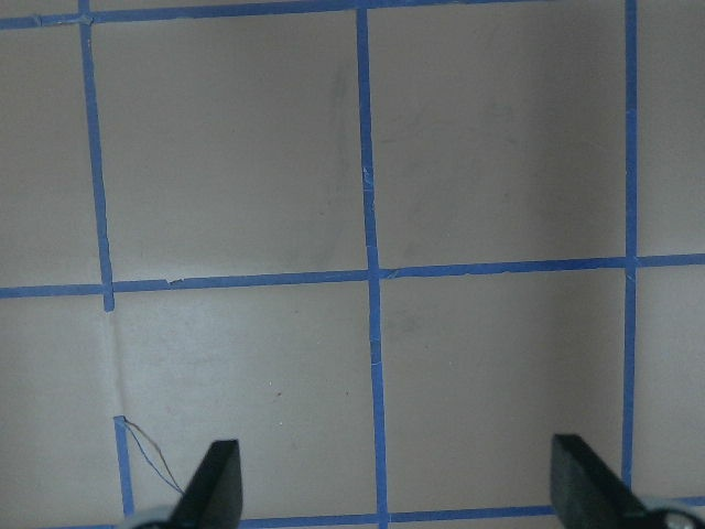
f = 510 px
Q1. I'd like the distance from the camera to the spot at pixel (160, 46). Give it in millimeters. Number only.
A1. 443

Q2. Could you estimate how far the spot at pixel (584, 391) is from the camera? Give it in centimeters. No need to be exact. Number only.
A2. 49

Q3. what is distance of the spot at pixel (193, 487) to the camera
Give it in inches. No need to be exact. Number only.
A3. 5

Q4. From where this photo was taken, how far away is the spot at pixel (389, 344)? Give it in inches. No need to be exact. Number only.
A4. 19

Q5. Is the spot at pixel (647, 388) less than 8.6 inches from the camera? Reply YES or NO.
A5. NO

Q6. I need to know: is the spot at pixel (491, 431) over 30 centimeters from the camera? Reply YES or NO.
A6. YES

